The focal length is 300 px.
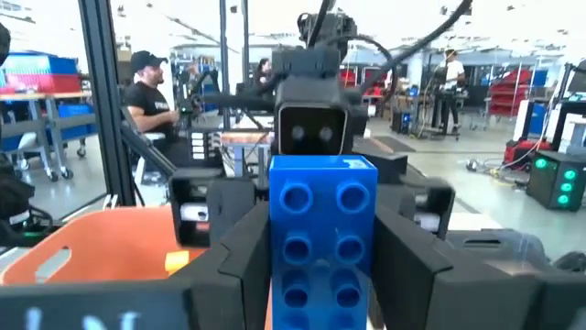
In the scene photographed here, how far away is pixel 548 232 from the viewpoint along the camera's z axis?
230.7 cm

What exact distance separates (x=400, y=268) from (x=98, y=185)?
3.655 metres

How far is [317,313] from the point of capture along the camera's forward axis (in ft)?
0.305

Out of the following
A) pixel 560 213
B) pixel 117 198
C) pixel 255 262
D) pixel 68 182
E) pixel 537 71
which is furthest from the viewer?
pixel 537 71

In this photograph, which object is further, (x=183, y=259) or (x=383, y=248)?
(x=183, y=259)

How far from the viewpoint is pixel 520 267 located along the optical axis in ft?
1.470

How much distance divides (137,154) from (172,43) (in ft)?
14.849

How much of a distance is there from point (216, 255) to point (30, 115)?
4232 mm

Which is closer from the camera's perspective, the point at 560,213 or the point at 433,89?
the point at 560,213

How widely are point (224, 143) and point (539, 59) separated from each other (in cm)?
539.1

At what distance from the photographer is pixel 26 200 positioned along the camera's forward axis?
1.806 ft

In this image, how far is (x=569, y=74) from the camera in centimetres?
319.5

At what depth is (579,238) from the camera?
222.8 cm

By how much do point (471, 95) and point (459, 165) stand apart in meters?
1.727

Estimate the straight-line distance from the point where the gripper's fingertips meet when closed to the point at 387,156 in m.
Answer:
2.393

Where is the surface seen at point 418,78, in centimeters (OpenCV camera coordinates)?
(215.0, -142.5, 498.0)

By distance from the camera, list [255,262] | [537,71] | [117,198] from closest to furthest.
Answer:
[255,262], [117,198], [537,71]

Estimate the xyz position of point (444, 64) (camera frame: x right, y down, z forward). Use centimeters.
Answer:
(249.5, -160.1, 479.8)

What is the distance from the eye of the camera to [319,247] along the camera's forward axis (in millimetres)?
89

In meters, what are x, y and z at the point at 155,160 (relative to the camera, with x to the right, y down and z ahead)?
(-0.231, -0.003, 0.499)

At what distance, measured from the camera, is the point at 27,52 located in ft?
10.036

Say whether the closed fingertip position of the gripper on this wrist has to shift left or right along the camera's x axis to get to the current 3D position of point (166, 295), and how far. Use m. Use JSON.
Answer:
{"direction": "left", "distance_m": 0.025}

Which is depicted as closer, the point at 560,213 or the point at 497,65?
the point at 560,213

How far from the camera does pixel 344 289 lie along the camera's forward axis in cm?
9.2

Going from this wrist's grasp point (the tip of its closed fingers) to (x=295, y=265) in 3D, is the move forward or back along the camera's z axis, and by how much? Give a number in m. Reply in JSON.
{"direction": "back", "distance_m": 0.019}

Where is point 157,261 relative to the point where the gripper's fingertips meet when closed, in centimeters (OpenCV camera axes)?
(-21.3, 13.0, 33.3)

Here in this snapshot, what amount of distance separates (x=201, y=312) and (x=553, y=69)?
20.776 ft
